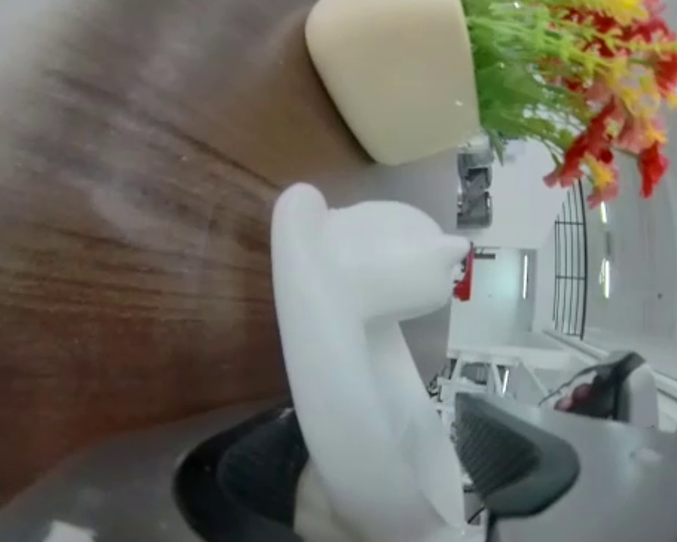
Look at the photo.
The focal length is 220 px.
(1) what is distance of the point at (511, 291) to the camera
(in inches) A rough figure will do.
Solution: Roughly 189 inches.
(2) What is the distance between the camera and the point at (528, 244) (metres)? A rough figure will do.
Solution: 3.13 metres, roughly.
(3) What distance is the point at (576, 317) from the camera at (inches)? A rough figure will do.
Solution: Its depth is about 142 inches.
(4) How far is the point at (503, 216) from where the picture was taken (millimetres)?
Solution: It's roughly 3298 millimetres from the lens.
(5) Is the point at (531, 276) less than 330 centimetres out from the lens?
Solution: No
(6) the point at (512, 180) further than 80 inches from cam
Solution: Yes
